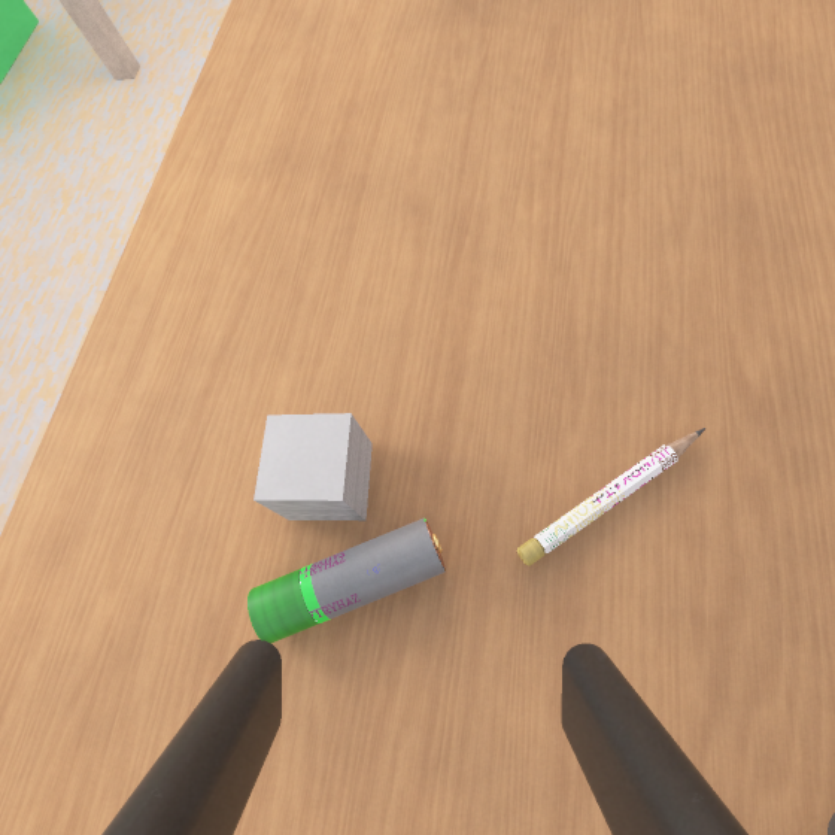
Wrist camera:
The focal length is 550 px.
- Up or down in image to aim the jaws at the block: up
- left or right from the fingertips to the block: left
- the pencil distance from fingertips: 10.6 centimetres
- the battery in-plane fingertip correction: left 2.6 centimetres, up 0.4 centimetres
